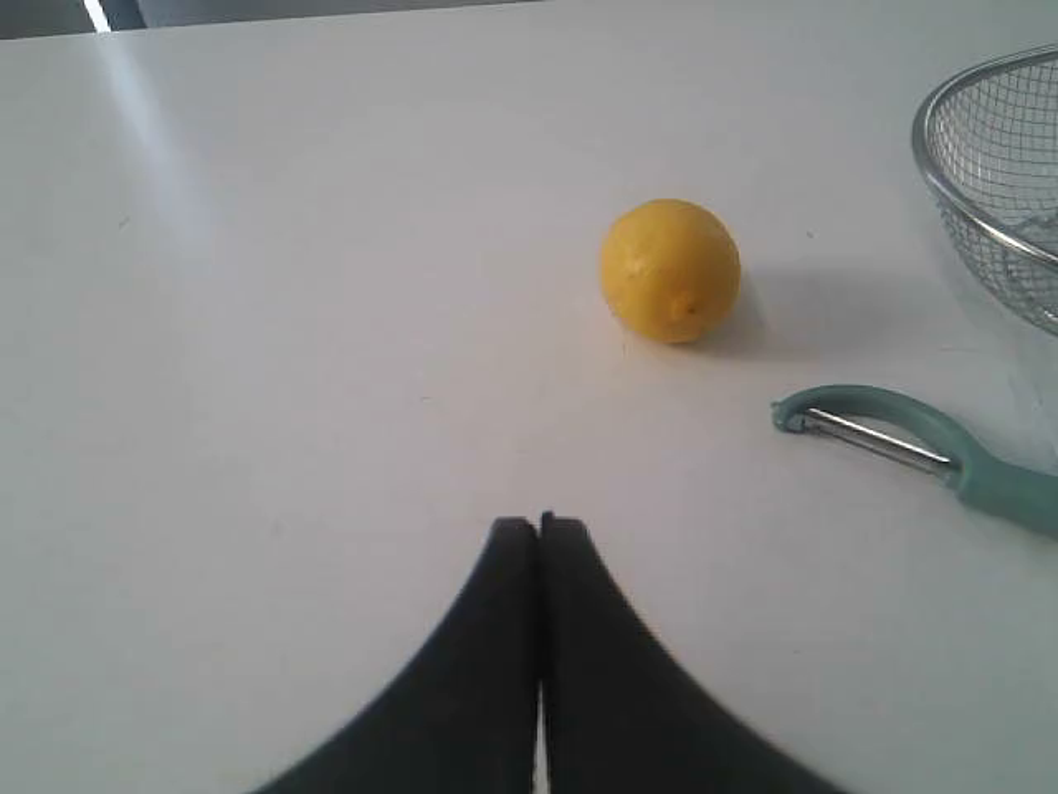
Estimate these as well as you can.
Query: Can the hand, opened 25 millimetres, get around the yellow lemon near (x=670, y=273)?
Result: Nope
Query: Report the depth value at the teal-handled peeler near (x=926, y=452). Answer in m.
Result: Maybe 0.271 metres.
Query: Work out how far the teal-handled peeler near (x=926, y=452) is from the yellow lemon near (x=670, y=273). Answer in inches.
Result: Estimated: 4.1 inches.
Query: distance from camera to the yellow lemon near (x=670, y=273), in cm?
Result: 29.1 centimetres, roughly.
